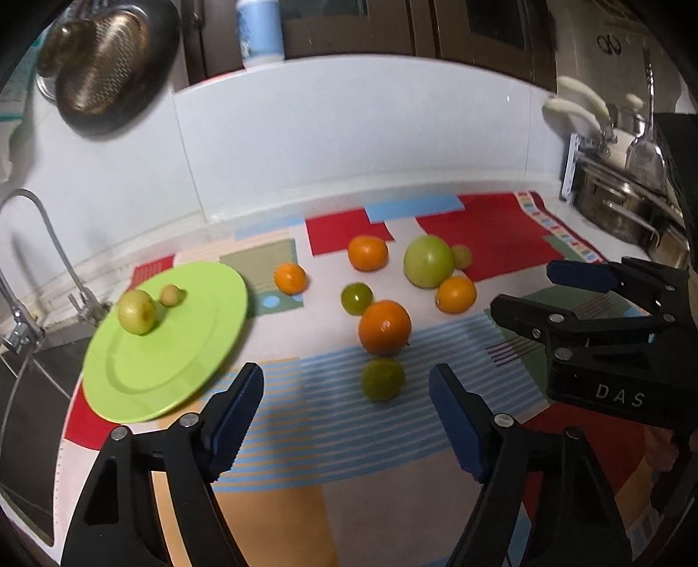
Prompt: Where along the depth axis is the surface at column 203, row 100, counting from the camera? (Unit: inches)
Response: 9.6 in.

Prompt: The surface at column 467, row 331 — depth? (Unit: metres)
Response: 0.209 m.

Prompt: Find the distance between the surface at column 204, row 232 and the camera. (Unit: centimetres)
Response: 35.1 cm.

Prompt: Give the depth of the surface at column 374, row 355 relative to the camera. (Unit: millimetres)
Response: 203 mm.

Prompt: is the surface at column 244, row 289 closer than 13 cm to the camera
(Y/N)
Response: N.

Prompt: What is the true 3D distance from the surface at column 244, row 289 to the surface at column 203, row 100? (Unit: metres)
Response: 0.265 m.

